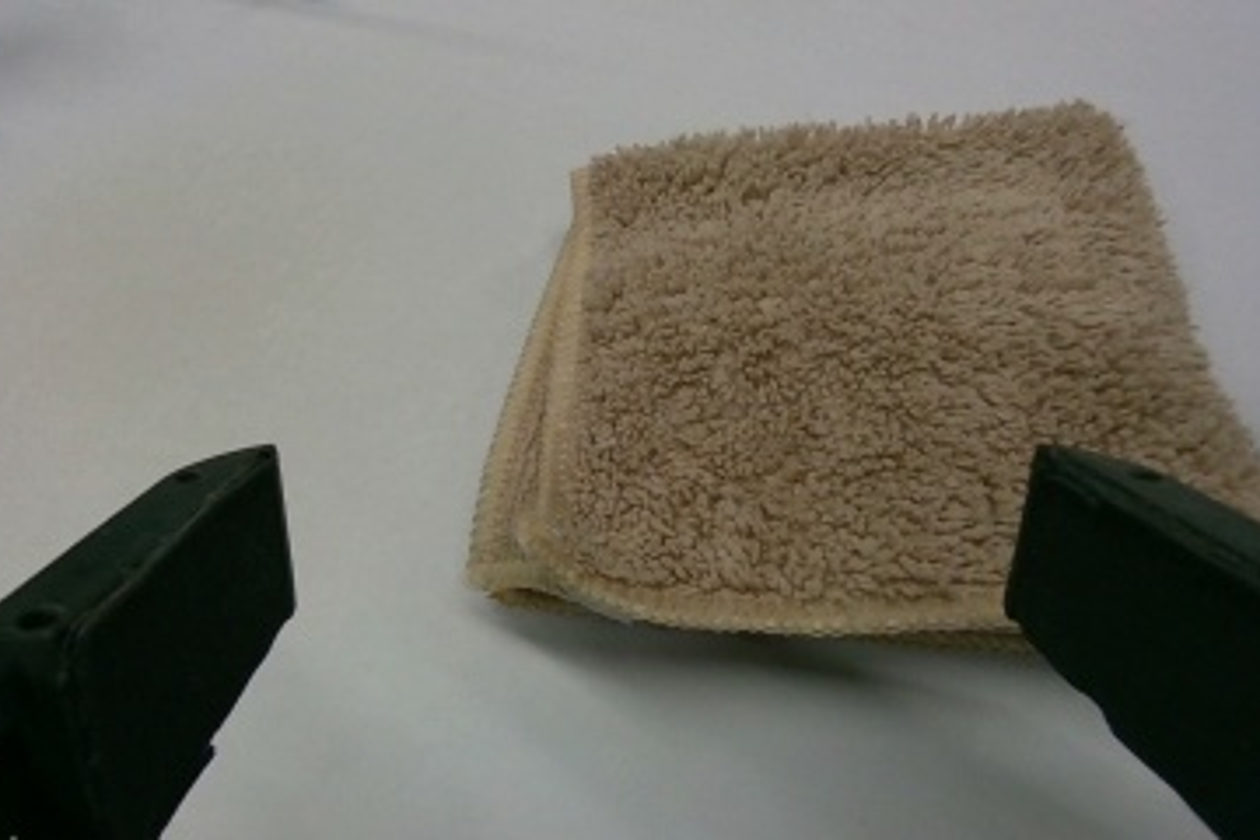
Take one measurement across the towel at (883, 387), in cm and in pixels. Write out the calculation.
Real size ~ 13.3 cm
Endpoints: (503, 418), (1208, 361)
Apparent size = sqrt((1208 - 503)**2 + (418 - 361)**2) = 707 px
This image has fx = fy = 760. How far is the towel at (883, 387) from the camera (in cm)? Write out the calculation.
Depth = focal length * real size / apparent size = 760 * 13.3 / 707 = 14.3 cm
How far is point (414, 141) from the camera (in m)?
0.26
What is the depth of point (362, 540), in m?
0.17
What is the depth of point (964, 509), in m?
0.13
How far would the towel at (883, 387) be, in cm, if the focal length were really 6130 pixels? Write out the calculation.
Depth = focal length * real size / apparent size = 6130 * 13.3 / 707 = 115.3 cm
